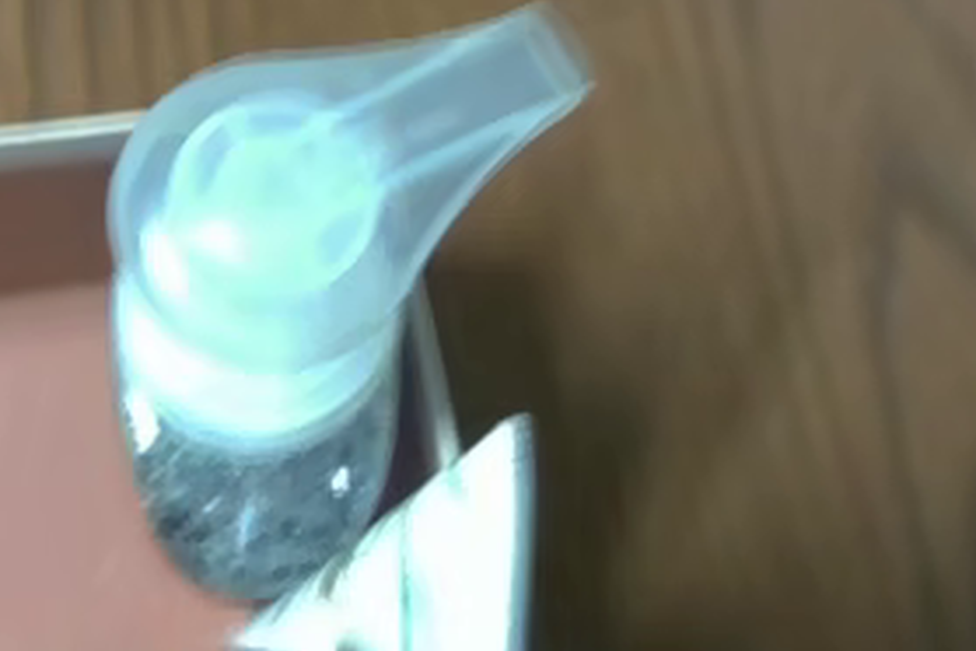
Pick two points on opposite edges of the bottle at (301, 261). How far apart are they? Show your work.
Physical span ≈ 3.6 cm
Endpoints: (116, 168), (403, 313)
Span in pixels = √((403 - 116)² + (313 - 168)²) = 322 px
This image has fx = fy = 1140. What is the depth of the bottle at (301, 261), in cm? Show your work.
Distance = focal length × physical span / span in pixels = 1140 × 3.6 / 322 = 12.7 cm
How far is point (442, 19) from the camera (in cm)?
32.1
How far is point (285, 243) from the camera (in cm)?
12.4
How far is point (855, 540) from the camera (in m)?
0.30
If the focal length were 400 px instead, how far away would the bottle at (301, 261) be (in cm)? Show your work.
Distance = focal length × physical span / span in pixels = 400 × 3.6 / 322 = 4.5 cm
